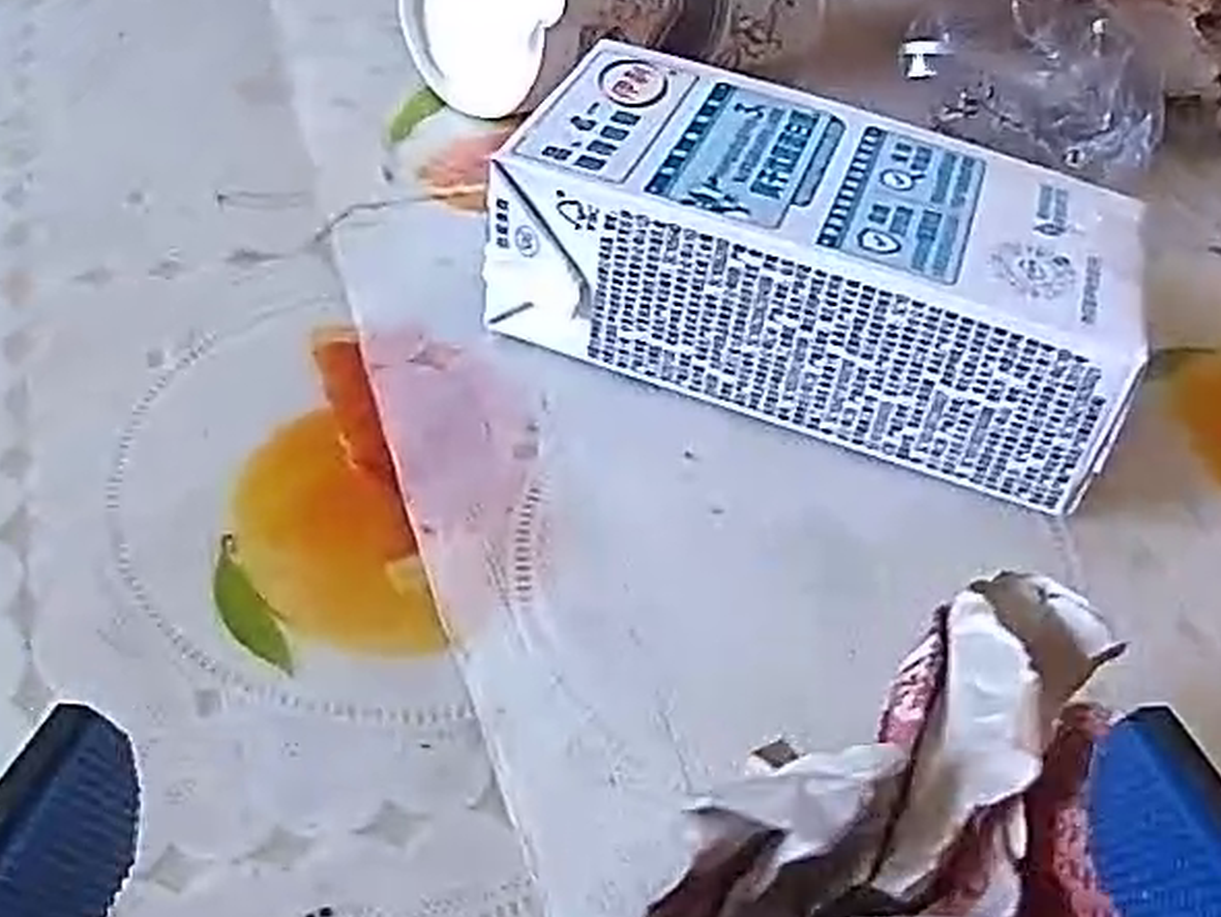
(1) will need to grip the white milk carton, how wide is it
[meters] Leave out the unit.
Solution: 0.058
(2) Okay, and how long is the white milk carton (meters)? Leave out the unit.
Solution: 0.108
